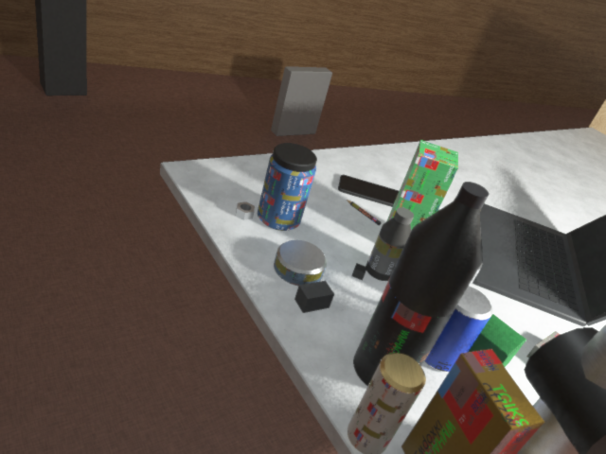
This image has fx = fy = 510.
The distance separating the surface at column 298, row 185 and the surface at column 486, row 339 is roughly 38.5 cm.
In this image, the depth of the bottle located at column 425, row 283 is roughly 58.6 cm.
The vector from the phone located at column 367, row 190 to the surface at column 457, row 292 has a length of 55.2 cm.
